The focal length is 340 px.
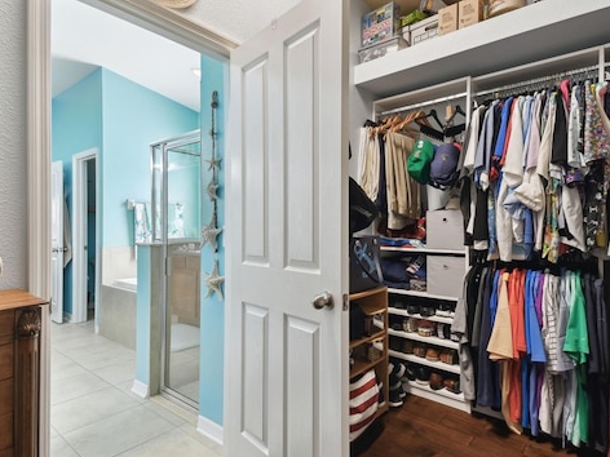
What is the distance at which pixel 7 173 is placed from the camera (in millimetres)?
1085

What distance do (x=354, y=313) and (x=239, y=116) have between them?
45.4 inches

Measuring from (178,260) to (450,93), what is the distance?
2.29 metres

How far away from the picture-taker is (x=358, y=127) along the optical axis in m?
2.54

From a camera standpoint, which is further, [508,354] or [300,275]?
[508,354]

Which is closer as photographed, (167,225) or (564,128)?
(564,128)

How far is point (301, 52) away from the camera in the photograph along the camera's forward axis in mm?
1288

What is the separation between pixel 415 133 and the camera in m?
2.60

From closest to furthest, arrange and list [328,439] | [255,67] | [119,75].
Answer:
[328,439], [255,67], [119,75]

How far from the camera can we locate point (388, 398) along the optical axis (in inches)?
84.9

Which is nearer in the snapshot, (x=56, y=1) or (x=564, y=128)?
(x=564, y=128)

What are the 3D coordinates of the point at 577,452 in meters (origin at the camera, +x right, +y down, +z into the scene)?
(1.42, 1.17, 1.72)

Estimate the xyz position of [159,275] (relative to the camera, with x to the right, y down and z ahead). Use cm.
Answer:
(-105, 34, 249)

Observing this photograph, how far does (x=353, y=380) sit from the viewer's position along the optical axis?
1858 millimetres

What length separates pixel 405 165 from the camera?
2385 mm

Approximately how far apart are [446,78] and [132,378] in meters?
3.23

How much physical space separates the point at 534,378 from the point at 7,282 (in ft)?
7.86

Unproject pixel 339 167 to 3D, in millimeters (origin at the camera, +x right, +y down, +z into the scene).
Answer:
(116, -204, 1134)

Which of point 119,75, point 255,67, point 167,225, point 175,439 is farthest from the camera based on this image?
point 119,75

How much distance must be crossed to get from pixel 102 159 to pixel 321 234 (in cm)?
366

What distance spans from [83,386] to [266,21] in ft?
9.20

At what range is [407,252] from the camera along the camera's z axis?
2.47 meters

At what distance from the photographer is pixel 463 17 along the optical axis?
2017 mm
